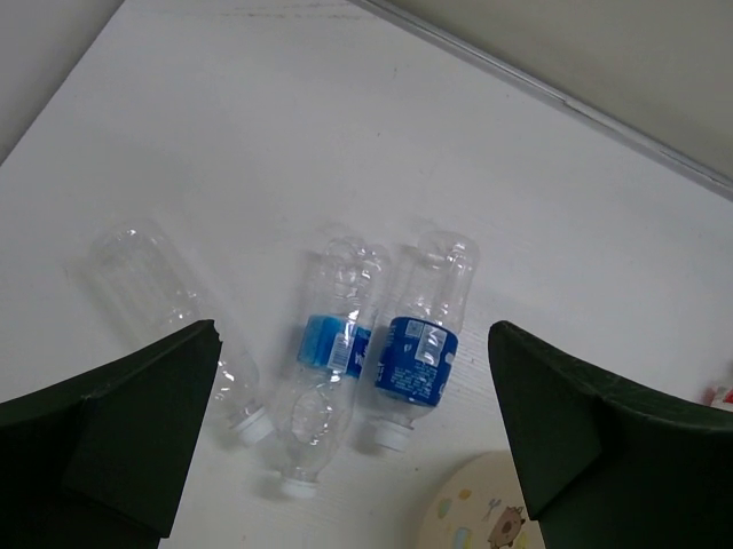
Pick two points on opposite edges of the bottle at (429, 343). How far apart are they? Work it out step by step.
Actual size ≈ 6.3 cm
Edges: (389, 330), (456, 352)
Apparent size = √((456 - 389)² + (352 - 330)²) = 71 px
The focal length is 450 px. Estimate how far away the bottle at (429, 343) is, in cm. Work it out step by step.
Distance = focal length · actual size / apparent size = 450 · 6.3 / 71 = 39.9 cm
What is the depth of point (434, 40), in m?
0.566
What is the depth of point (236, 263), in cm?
42.8
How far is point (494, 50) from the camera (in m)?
0.599
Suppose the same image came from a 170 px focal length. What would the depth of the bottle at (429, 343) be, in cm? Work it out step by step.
Distance = focal length · actual size / apparent size = 170 · 6.3 / 71 = 15.1 cm
